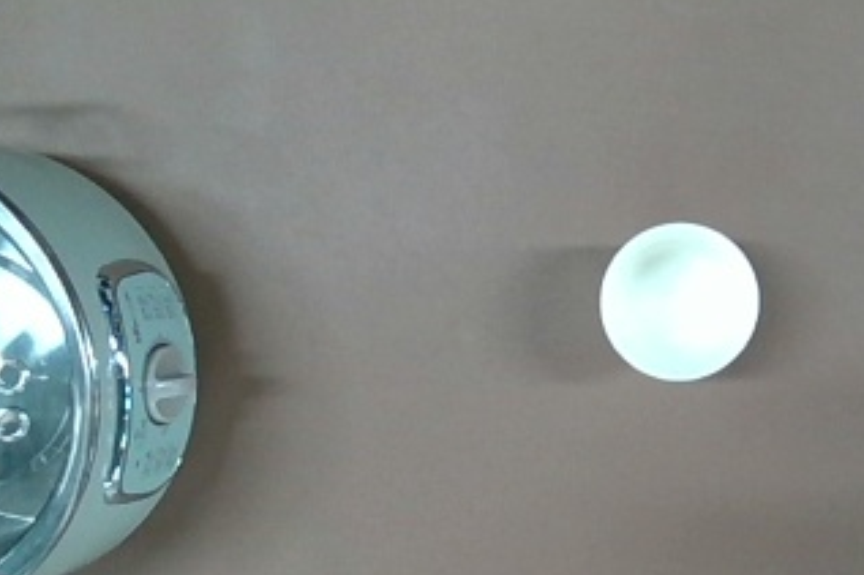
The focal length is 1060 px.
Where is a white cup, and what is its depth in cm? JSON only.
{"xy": [677, 287], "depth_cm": 56.2}
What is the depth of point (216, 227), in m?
0.608
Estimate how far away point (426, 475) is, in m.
0.617
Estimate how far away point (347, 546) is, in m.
0.623
